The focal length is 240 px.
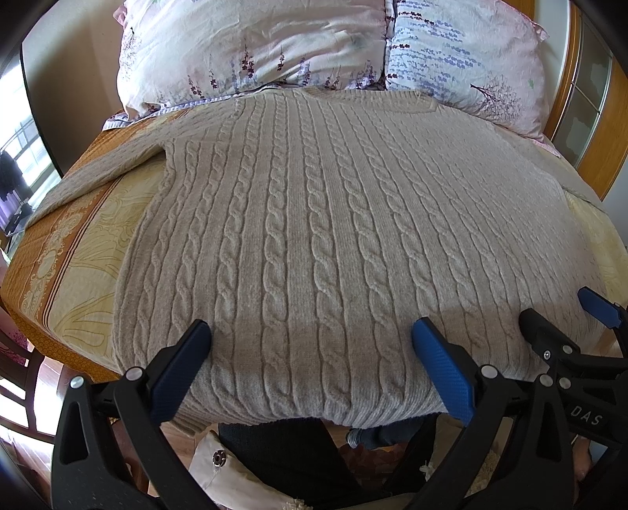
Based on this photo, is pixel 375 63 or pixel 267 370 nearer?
pixel 267 370

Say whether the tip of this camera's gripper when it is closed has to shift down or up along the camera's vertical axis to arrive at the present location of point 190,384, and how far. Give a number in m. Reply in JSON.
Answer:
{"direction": "down", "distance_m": 0.018}

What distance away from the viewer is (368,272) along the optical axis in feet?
0.424

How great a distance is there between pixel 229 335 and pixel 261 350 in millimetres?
18

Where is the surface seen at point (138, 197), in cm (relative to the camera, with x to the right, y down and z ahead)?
(-16.4, -5.5, 18.0)

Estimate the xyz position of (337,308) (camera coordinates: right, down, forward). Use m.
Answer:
(0.012, 0.026, 0.118)

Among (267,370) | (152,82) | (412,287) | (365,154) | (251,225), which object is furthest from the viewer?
(152,82)

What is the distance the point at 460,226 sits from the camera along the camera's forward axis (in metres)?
0.147

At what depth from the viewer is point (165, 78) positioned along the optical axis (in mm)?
276

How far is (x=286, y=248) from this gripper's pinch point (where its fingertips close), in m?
0.043

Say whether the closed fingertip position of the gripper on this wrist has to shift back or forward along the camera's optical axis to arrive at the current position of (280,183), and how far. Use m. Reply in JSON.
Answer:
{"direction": "forward", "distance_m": 0.044}

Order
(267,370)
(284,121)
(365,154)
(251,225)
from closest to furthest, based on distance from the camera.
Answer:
1. (267,370)
2. (251,225)
3. (365,154)
4. (284,121)

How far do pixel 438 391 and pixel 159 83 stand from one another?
529mm

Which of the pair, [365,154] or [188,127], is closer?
[365,154]

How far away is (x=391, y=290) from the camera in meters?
0.123

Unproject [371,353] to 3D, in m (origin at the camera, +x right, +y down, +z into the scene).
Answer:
(0.028, 0.046, 0.105)

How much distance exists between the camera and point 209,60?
0.881 feet

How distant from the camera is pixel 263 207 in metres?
0.157

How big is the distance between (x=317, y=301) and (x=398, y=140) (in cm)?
19.8

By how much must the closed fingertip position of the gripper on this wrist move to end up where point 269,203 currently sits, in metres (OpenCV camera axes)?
(-0.029, -0.071, 0.029)

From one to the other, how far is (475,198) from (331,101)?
240 millimetres

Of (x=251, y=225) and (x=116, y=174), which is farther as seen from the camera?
(x=116, y=174)

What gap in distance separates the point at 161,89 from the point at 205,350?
0.453m

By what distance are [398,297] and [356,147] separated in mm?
153

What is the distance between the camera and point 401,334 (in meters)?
0.109

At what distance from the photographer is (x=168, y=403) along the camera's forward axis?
62 millimetres

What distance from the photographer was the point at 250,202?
0.526ft
